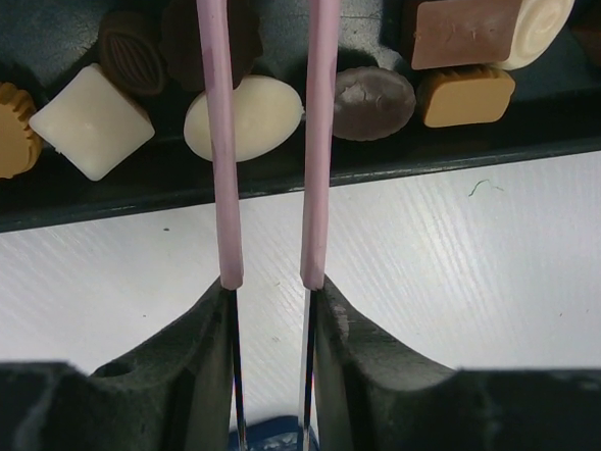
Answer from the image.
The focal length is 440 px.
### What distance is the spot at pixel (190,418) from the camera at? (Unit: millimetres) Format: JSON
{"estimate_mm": 61}

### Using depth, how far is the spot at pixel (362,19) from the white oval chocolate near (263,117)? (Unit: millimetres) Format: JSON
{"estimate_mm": 48}

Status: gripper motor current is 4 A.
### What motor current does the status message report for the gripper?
The gripper motor current is reported as 4 A.

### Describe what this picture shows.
Two long pink gripper fingers reach over a dark tray of brown, cream and tan chocolate-like pieces on a pale surface.

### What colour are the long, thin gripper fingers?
Pale pink

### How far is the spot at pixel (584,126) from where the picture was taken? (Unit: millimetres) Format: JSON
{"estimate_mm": 179}

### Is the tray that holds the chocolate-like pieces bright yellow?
No, the tray is dark, close to black.

